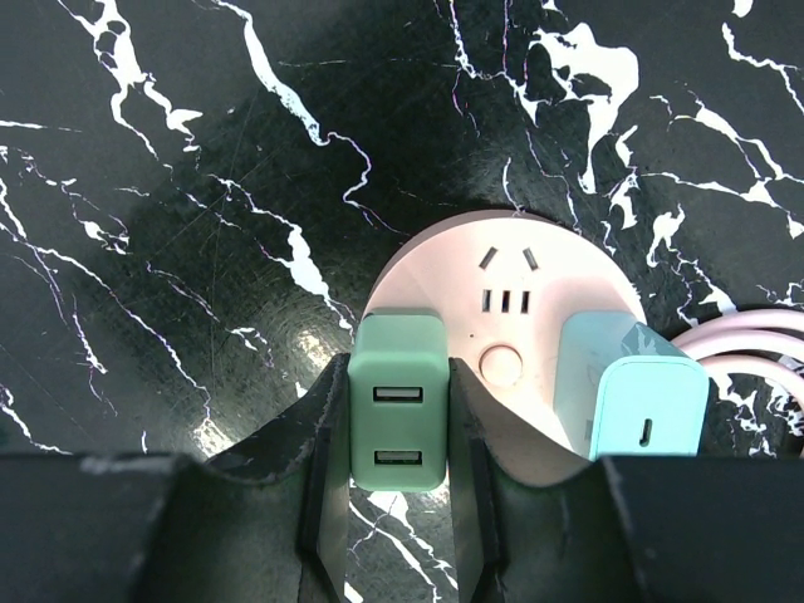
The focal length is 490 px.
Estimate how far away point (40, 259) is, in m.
0.195
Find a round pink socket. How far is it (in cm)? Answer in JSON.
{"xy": [503, 270], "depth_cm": 16.0}
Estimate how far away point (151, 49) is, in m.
0.173
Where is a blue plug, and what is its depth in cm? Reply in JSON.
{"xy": [647, 408], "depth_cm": 12.4}
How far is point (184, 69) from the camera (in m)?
0.174
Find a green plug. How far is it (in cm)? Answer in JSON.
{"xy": [398, 415], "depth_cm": 12.0}
